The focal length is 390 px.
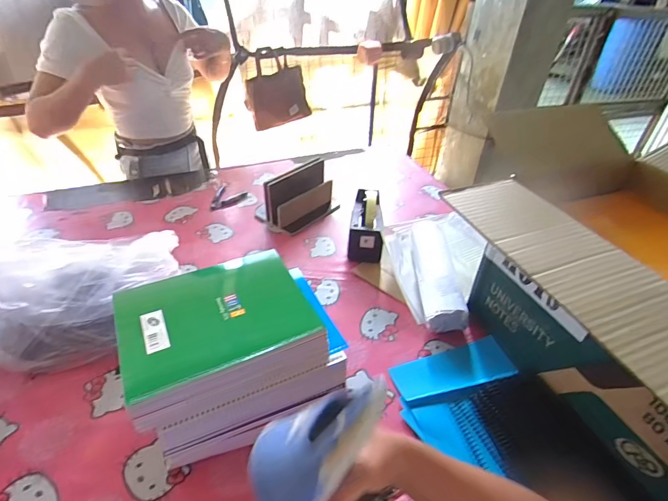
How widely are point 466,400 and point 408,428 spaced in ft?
0.36

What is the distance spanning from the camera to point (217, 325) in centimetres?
67.7

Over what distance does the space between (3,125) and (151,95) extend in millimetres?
800

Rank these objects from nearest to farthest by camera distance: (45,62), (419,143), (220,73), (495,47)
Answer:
(45,62), (220,73), (495,47), (419,143)

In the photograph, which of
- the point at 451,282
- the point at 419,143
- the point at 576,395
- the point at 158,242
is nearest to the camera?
the point at 576,395

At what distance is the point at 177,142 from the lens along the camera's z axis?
125.3 cm

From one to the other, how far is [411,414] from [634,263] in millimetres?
365

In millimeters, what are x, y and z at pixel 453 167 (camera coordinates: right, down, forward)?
(703, -490, 2283)

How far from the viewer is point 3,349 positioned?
0.64 m

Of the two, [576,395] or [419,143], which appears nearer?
[576,395]

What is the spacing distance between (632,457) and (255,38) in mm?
1797

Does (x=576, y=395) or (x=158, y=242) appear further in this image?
(x=158, y=242)

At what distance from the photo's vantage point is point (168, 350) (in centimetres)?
65.0

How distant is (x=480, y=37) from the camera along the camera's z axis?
1.92 m

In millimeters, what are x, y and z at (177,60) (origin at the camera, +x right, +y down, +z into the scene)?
(-459, -560, 1139)

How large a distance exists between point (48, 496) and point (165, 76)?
3.451 feet

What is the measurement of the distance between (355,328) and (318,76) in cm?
142.4

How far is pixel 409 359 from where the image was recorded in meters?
0.69

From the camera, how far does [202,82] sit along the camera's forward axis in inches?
63.95

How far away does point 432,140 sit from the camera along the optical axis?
2.49 meters

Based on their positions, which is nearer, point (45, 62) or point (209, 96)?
point (45, 62)

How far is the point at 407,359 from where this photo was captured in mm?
694

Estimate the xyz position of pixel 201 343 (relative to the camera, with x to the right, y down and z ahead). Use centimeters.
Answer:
(-22.9, 16.1, 67.1)
